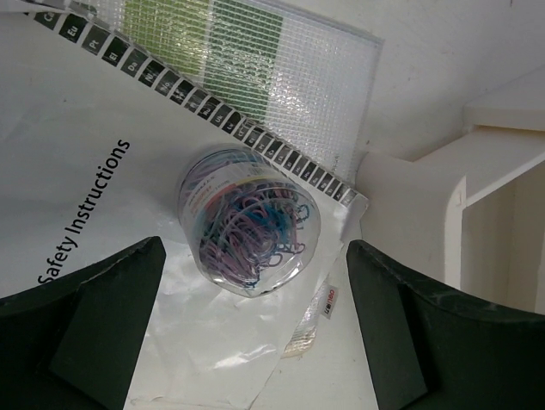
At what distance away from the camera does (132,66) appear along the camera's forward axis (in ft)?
0.450

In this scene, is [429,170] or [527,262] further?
[527,262]

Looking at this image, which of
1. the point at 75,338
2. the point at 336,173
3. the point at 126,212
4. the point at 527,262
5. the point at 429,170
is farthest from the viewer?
the point at 527,262

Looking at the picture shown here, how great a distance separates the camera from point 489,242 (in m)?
0.328

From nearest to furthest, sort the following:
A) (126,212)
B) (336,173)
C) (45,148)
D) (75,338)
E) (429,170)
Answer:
(75,338)
(45,148)
(126,212)
(429,170)
(336,173)

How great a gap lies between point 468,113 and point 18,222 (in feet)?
1.033

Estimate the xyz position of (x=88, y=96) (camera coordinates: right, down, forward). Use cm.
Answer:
(-7.7, -4.6, 14.0)

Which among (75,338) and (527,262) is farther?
(527,262)

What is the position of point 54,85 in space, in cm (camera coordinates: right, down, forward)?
(-8.8, -4.8, 13.4)

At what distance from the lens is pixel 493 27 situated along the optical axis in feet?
0.867

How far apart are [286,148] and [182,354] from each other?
0.143m

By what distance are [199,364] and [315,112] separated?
0.585ft

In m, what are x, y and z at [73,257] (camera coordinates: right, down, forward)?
(-0.102, 0.027, 0.169)

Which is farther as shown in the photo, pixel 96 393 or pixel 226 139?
pixel 226 139

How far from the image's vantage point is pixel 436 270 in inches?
8.24

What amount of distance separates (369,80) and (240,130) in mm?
103

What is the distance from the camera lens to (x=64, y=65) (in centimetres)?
13.0

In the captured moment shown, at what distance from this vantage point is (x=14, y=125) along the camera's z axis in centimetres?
14.0

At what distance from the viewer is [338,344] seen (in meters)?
0.295

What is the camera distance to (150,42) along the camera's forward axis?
15.9cm

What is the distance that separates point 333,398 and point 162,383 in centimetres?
18.1

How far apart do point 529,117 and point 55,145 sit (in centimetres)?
29.1

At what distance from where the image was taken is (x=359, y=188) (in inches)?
9.73
